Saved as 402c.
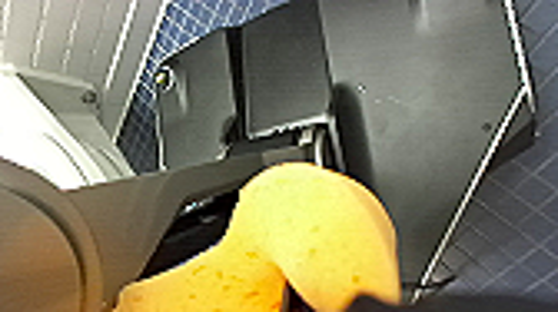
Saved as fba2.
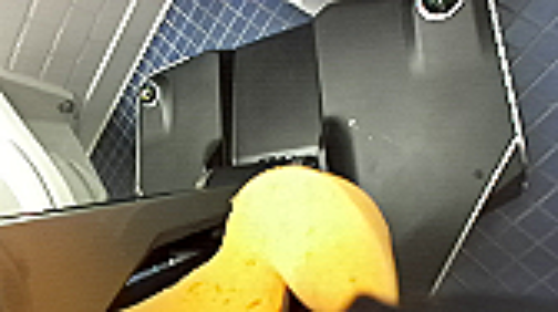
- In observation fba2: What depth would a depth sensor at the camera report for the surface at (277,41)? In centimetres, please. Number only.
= 54.5
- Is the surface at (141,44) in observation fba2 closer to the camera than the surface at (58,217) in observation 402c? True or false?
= false
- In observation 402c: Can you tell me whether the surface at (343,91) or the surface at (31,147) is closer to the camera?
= surface at (343,91)
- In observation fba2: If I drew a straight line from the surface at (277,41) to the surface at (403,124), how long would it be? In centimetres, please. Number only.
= 28.7
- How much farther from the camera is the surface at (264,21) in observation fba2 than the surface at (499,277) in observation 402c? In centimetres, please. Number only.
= 16.7
